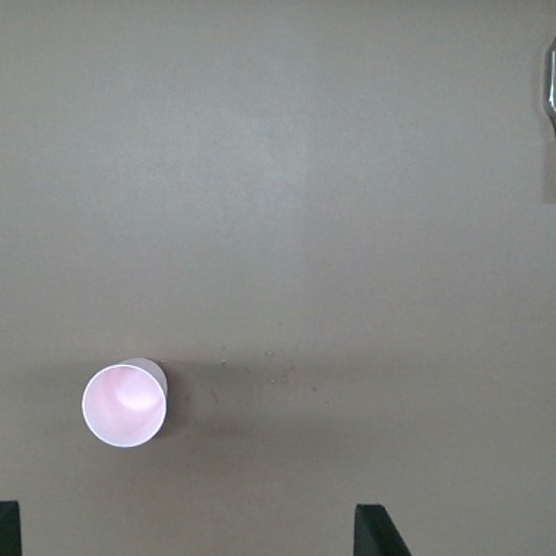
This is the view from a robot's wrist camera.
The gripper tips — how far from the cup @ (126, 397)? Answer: It measures 17.0in.
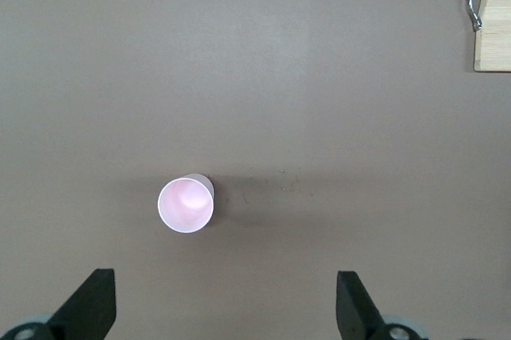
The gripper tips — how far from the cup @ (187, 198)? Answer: It measures 17.0in.
